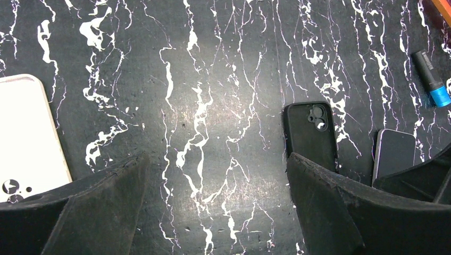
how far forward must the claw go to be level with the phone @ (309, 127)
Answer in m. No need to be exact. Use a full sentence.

Along where the gripper points, the separation between its tips and the phone @ (309, 127) is 0.14 meters.

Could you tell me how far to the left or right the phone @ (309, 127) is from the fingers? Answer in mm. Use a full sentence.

The side-to-side move that centers the gripper on the phone @ (309, 127) is 135 millimeters to the right.

